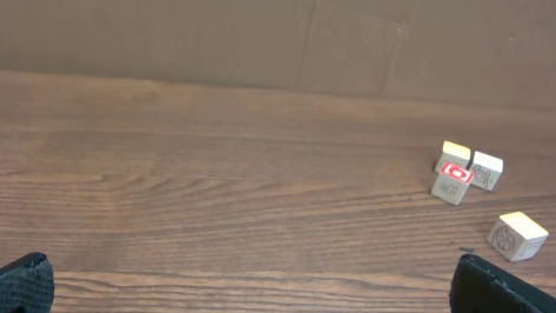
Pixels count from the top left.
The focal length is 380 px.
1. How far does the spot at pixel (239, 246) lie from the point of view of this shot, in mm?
327 mm
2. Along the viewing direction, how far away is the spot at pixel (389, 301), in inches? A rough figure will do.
12 in
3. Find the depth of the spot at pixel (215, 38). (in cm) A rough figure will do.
58 cm
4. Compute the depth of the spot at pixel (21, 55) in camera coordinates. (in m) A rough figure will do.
0.56 m
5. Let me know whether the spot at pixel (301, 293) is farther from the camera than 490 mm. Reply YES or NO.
NO
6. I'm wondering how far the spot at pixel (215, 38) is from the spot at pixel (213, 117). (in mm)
144 mm
